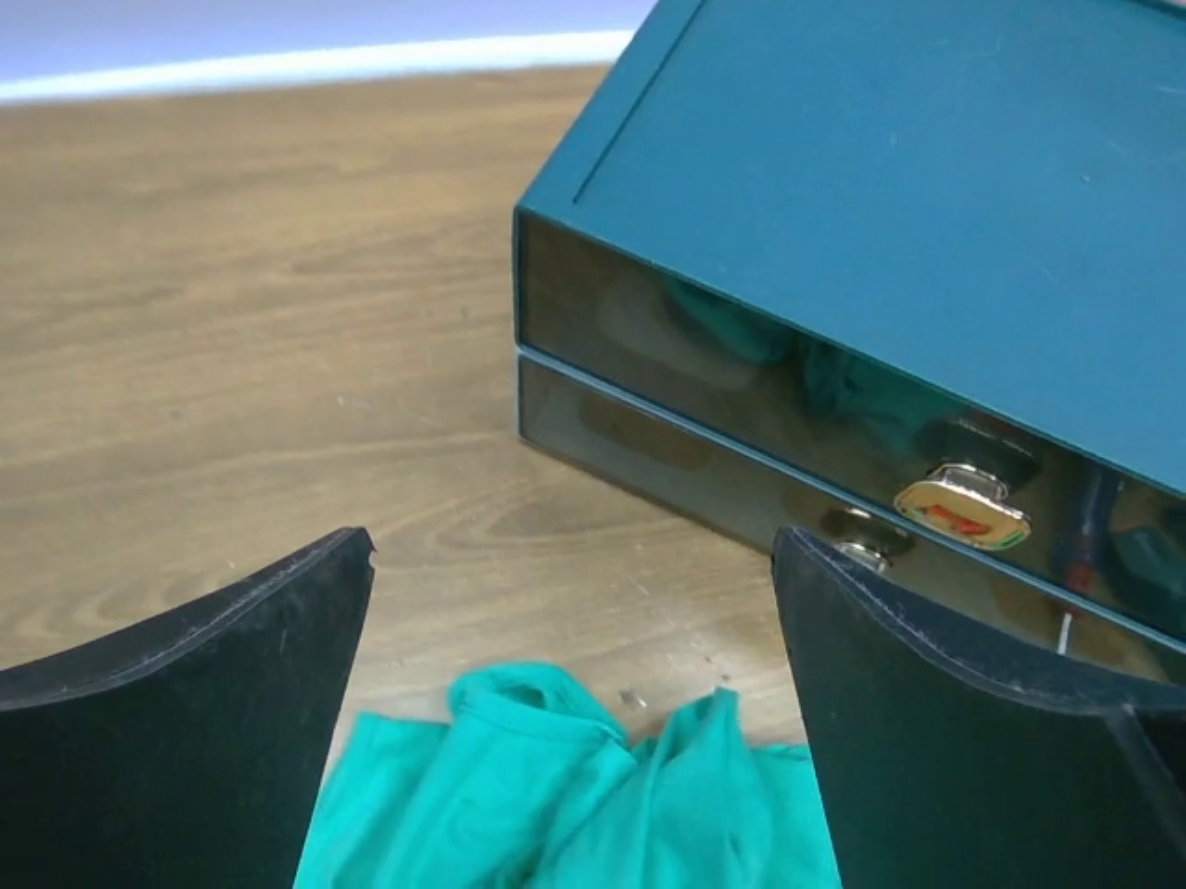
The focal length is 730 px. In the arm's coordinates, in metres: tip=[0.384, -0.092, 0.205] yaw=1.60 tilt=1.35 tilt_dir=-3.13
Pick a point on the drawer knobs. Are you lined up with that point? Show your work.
Drawer knobs: pixel (960, 504)
Going straight down, the gripper lands at: (538, 682)
Gap right in the picture ≈ 0.130 m
Gap up in the picture ≈ 0.039 m
Picture right, in the arm's axes = (cos(yaw), sin(yaw)) = (cos(1.60), sin(1.60)) = (-0.029, 1.000)
Picture up, in the arm's axes = (-sin(yaw), cos(yaw)) = (-1.000, -0.029)
Move = gap right × picture right + gap up × picture up = 0.130 × (-0.029, 1.000) + 0.039 × (-1.000, -0.029) = (-0.043, 0.129) m
Target = tip + move = (0.384, -0.092) + (-0.043, 0.129) = (0.341, 0.037) m
Length of the move = √((-0.043)² + 0.129²) = 0.136 m
Lined up (within 0.02 m)? 0.136 ≥ 0.02, so no
